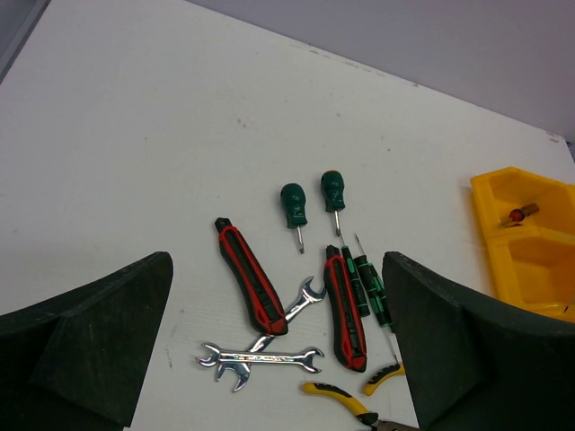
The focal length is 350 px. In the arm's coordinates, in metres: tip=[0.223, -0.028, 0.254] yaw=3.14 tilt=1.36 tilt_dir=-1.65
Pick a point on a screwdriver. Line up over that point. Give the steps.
Screwdriver: pixel (292, 197)
Where the gripper would land: (202, 341)
Error right in the image ~ 0.096 m
Error up in the image ~ 0.183 m
Image right, in the arm's axes = (cos(yaw), sin(yaw)) = (cos(3.14), sin(3.14)) = (-1.000, 0.002)
Image up, in the arm's axes = (-sin(yaw), cos(yaw)) = (-0.002, -1.000)
Move = error right * image right + error up * image up = 0.096 * (-1.000, 0.002) + 0.183 * (-0.002, -1.000) = (-0.096, -0.183) m
Goal = tip + move = (0.223, -0.028) + (-0.096, -0.183) = (0.127, -0.211) m
Distance to move = sqrt((-0.096)**2 + (-0.183)**2) = 0.207 m
Lined up already (within 0.02 m)? 0.207 >= 0.02, so no
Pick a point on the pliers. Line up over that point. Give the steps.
Pliers: pixel (368, 417)
Where the gripper would land: (202, 341)
Error right in the image ~ 0.191 m
Error up in the image ~ -0.078 m
Image right, in the arm's axes = (cos(yaw), sin(yaw)) = (cos(3.14), sin(3.14)) = (-1.000, 0.002)
Image up, in the arm's axes = (-sin(yaw), cos(yaw)) = (-0.002, -1.000)
Move = error right * image right + error up * image up = 0.191 * (-1.000, 0.002) + (-0.078) * (-0.002, -1.000) = (-0.191, 0.078) m
Goal = tip + move = (0.223, -0.028) + (-0.191, 0.078) = (0.032, 0.050) m
Distance to move = sqrt((-0.191)**2 + 0.078**2) = 0.206 m
Lined up already (within 0.02 m)? 0.206 >= 0.02, so no
